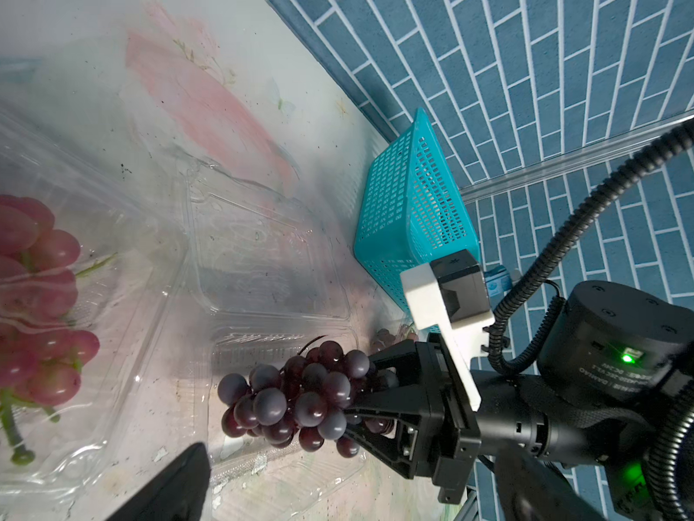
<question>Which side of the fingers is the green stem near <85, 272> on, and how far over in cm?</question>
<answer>Left 16.6cm.</answer>
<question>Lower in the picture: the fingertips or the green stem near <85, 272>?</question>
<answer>The fingertips.</answer>
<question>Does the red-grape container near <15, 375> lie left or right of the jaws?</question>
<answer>Left.</answer>
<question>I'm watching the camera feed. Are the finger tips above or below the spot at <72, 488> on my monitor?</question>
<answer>Above.</answer>
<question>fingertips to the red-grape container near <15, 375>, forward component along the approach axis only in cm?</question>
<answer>Roughly 3.4cm.</answer>
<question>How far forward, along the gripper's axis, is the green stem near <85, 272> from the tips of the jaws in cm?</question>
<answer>Roughly 10.0cm.</answer>
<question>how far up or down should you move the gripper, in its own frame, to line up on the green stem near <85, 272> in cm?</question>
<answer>Up 1.0cm.</answer>
